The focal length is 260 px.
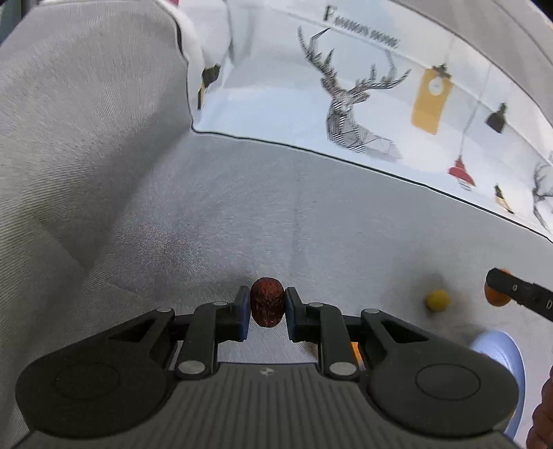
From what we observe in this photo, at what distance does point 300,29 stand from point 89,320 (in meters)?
0.426

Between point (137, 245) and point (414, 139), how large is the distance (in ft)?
1.419

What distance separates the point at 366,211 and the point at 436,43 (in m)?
0.326

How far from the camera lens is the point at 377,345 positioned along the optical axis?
0.073 m

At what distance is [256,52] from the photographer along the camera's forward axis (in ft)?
0.989

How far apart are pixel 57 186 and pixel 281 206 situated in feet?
0.681

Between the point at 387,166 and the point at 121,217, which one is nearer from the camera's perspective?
the point at 121,217

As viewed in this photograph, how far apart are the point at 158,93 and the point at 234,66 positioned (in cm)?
19.3

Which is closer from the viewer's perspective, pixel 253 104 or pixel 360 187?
pixel 360 187

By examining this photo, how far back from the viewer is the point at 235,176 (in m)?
0.274

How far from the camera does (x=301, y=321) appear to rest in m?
0.101

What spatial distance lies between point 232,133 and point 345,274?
0.708ft

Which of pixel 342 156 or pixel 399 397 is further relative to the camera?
pixel 342 156

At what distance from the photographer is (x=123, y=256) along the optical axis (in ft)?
0.654

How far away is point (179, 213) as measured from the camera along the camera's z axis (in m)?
0.239

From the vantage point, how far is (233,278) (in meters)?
0.219

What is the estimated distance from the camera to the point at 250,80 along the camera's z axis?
13.08 inches

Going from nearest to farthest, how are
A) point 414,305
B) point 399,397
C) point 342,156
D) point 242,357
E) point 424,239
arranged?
1. point 399,397
2. point 242,357
3. point 414,305
4. point 424,239
5. point 342,156

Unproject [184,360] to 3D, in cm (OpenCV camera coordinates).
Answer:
(-2.3, 3.6, 6.2)

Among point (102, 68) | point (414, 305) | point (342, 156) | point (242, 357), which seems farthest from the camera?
point (342, 156)

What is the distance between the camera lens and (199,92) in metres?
0.263

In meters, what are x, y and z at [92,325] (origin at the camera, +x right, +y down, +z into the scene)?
(-0.146, 0.079, 0.166)

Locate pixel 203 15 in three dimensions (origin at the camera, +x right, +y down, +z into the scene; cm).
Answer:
(-7.7, -24.9, 21.3)
